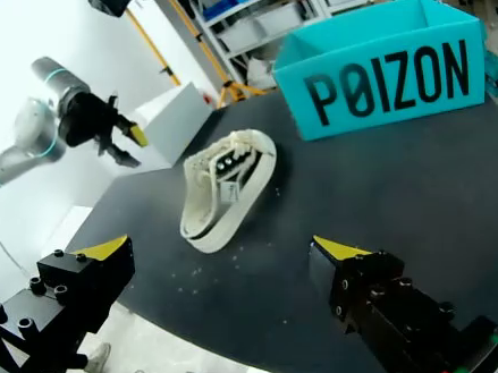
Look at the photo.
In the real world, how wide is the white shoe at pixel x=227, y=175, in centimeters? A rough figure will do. 13 centimeters
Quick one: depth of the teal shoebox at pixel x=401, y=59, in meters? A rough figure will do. 0.27 meters
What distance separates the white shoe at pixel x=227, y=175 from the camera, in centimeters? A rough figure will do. 38 centimeters
